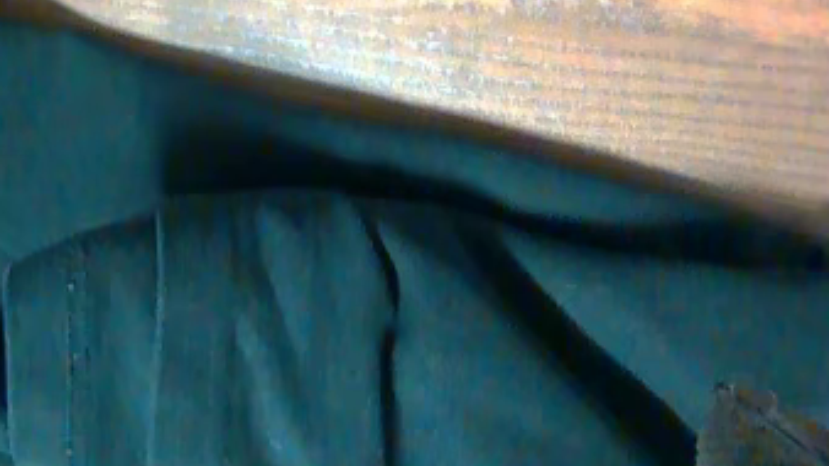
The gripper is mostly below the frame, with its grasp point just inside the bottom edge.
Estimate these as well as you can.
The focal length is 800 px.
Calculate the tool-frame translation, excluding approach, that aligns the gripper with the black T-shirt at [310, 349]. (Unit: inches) right by 0.1 / down by 2.3
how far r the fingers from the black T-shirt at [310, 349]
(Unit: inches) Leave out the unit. 4.5
